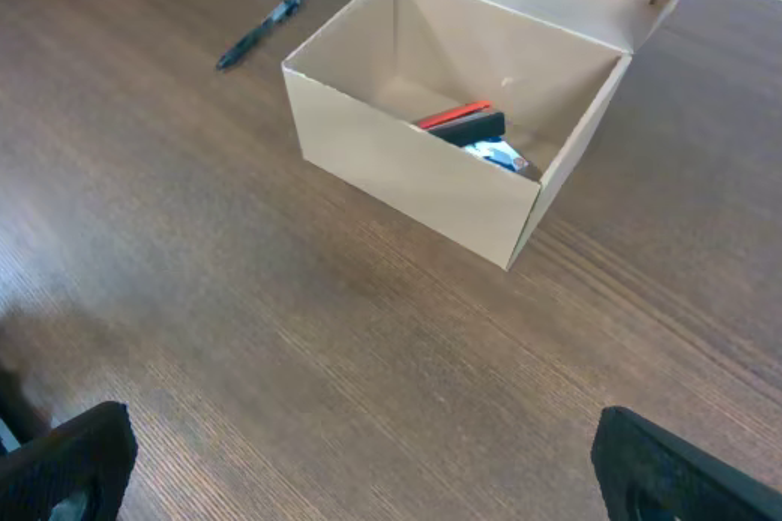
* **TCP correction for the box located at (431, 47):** right by 2.1 inches, up by 2.2 inches
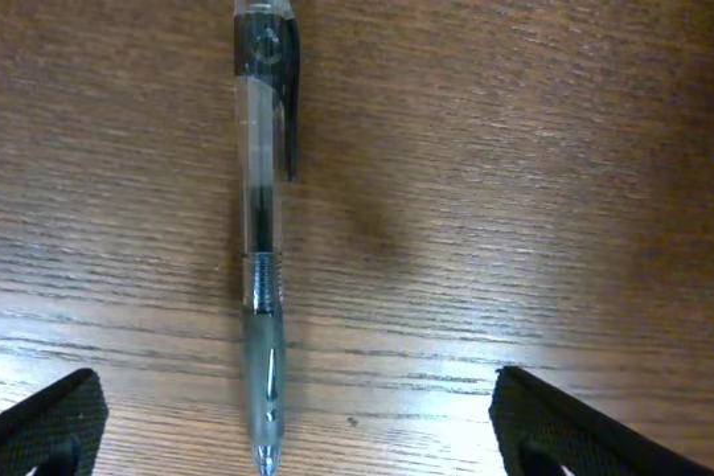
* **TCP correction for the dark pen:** left by 0.3 inches, up by 2.9 inches
